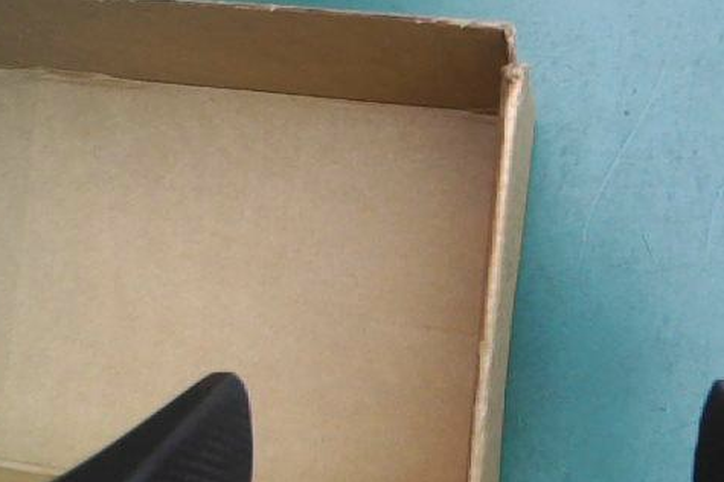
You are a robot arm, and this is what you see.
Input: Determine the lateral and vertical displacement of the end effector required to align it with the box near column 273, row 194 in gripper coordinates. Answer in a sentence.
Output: The in-plane displacement from the gripper axis to the box near column 273, row 194 amounts to 8.3 cm to the left and 2.5 cm down.
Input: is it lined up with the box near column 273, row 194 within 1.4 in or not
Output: no
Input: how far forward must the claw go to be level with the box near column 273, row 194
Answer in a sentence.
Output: In the gripper's forward direction, the gap from the tips to the box near column 273, row 194 measures 20.1 cm.
